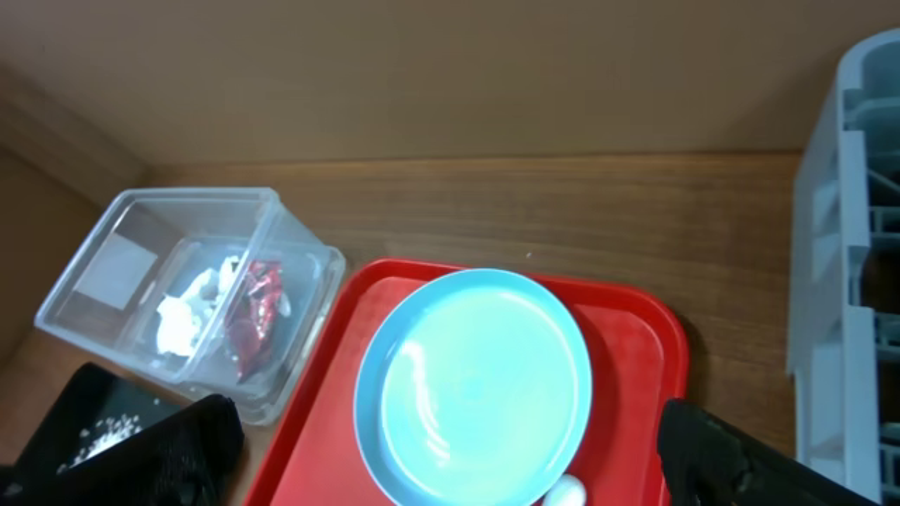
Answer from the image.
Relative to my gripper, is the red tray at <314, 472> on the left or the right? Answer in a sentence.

To bring the tool in line with the red tray at <314, 472>, nudge it left.

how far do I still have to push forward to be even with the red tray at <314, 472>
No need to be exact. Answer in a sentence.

Looking down the gripper's axis, the fingertips are behind the red tray at <314, 472> by 0.19 m.

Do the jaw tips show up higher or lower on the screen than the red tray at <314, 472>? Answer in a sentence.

In the photo, the jaw tips appear higher than the red tray at <314, 472>.

